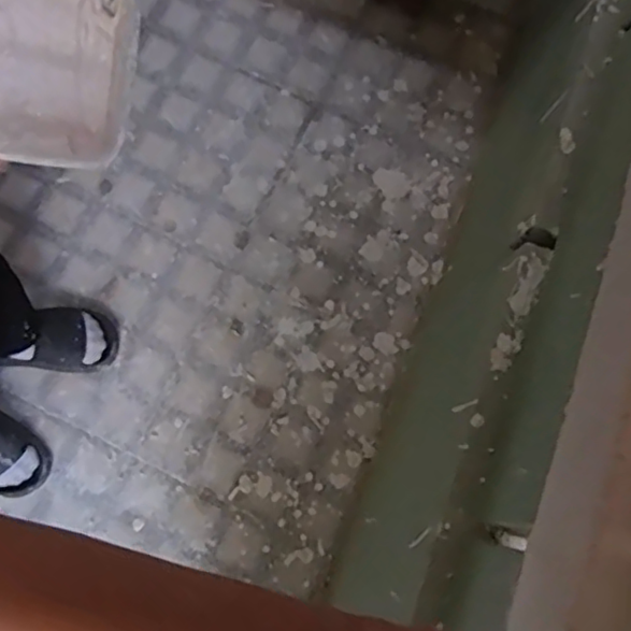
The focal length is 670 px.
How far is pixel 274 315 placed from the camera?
129.1cm

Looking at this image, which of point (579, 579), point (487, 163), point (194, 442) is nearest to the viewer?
point (579, 579)

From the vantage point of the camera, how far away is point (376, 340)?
1302 millimetres

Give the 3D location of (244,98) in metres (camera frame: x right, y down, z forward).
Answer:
(-0.152, -0.451, 1.390)

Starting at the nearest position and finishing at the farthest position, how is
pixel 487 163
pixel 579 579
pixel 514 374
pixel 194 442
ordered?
pixel 579 579 → pixel 514 374 → pixel 194 442 → pixel 487 163

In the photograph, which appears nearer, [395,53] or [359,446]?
[359,446]

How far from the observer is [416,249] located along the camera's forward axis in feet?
4.444

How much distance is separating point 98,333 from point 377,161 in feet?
2.164

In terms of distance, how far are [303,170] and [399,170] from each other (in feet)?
0.641

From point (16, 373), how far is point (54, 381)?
0.231 feet

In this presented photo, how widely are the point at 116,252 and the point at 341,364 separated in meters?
0.488

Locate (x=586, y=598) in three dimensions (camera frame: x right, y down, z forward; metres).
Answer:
(0.155, 0.165, 0.410)

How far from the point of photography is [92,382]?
1208 mm

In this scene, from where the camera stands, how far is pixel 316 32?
4.754 feet

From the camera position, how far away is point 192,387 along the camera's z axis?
124.2 centimetres

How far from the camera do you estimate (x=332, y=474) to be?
123.1 centimetres

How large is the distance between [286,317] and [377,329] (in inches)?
6.94

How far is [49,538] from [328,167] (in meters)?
1.175

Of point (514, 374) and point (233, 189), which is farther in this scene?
point (233, 189)

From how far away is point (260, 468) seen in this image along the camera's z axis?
47.93 inches

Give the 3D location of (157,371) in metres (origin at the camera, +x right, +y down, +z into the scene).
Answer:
(-0.301, 0.106, 1.238)

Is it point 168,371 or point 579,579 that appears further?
point 168,371

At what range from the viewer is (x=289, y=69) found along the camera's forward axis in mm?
1410
